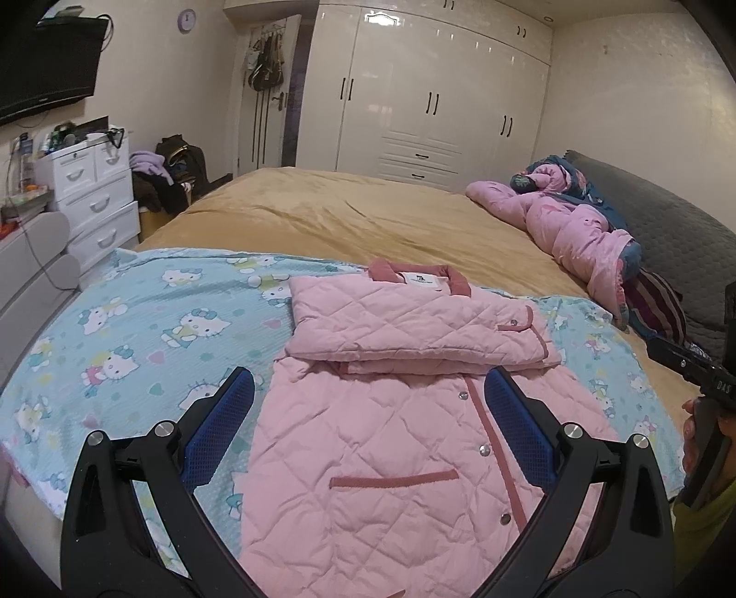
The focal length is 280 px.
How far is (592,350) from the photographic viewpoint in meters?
0.542

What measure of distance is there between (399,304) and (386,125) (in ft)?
7.918

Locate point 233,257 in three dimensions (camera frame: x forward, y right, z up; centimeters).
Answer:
(62.0, -32.1, 8.5)

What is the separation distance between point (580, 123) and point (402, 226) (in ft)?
7.322

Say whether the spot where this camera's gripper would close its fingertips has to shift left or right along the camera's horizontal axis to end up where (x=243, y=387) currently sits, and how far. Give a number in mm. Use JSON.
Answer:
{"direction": "left", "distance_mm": 48}

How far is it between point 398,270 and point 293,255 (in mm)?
262

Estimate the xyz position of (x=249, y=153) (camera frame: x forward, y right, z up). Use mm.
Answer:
(2790, -1367, 1610)

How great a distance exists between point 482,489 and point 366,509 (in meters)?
0.135

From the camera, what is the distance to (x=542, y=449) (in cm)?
6.2

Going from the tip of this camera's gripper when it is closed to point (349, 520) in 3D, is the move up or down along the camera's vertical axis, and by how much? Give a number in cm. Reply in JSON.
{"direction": "down", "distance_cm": 18.6}

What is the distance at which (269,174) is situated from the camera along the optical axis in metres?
1.424

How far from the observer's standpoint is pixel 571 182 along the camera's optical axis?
1.176m

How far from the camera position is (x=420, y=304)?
1.552 feet

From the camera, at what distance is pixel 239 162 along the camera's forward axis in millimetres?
2894

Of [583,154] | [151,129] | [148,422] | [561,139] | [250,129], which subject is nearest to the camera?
[148,422]

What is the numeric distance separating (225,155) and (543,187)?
3.258m

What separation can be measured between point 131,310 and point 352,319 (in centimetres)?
43.0

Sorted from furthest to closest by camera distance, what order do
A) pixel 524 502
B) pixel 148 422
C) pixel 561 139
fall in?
pixel 561 139 → pixel 148 422 → pixel 524 502

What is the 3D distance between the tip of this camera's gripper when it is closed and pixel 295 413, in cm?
22.3

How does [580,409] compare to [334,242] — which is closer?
[580,409]

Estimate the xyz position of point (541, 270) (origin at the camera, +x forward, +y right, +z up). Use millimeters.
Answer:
(915, 648, 84)

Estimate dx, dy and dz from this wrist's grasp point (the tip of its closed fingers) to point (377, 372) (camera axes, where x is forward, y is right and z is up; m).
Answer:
(0.266, 0.014, -0.079)

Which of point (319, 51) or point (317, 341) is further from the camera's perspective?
point (319, 51)

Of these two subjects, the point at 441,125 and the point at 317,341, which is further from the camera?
the point at 441,125

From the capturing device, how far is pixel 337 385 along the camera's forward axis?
36.8 centimetres

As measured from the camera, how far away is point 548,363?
1.440 ft

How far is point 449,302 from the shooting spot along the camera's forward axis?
0.483 metres
